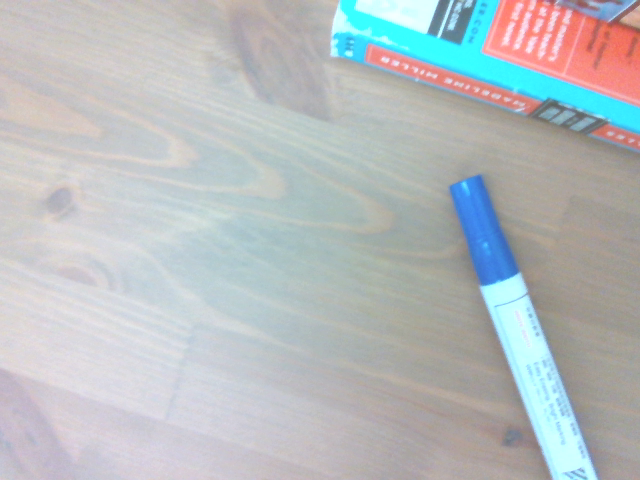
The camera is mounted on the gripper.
Query: Which of the two, the spot at pixel (600, 126) or the spot at pixel (313, 438), is further from the camera?
Result: the spot at pixel (313, 438)
Query: Depth estimate for the spot at pixel (550, 121), please.
Result: around 22.6 cm
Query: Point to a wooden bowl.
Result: This image doesn't seem to have a wooden bowl in it.
Query: Estimate the camera's range to the marker.
Result: around 22.5 cm
